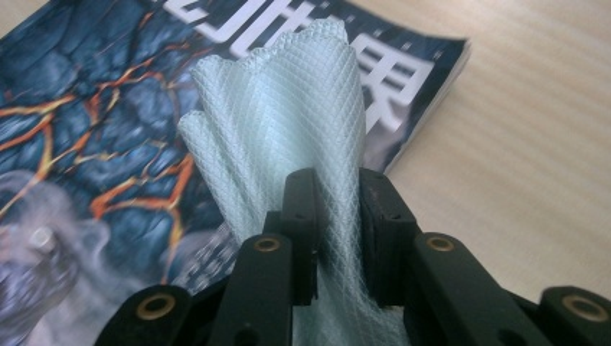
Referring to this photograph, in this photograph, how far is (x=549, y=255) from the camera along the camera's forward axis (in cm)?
11.6

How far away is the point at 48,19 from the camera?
15.3 centimetres

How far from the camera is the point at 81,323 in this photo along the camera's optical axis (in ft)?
0.359

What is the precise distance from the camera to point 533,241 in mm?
118

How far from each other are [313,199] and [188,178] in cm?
6.6

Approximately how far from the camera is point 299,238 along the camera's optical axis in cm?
7.2

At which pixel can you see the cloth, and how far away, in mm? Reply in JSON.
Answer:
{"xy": [288, 130], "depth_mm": 99}

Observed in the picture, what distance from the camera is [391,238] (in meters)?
0.072

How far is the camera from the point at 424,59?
128mm

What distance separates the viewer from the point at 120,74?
141mm

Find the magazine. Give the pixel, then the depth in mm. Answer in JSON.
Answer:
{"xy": [92, 130], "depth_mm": 133}

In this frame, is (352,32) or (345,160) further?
(352,32)

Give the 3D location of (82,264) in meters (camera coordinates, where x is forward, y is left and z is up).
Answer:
(0.116, 0.083, -0.034)

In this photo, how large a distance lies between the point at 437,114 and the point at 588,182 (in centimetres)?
6.4

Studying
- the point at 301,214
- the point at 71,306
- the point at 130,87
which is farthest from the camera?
the point at 130,87

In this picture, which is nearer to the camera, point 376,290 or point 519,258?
point 376,290

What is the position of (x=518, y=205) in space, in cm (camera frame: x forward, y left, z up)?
(12.2, -8.4, -1.3)

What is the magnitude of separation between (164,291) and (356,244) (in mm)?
47
